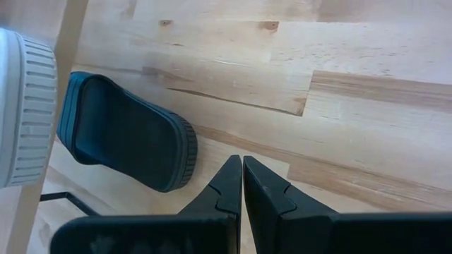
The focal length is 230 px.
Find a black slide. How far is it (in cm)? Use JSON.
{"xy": [120, 133], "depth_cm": 27.4}
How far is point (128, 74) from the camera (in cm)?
32.3
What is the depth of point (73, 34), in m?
0.145
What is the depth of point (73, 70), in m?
0.390
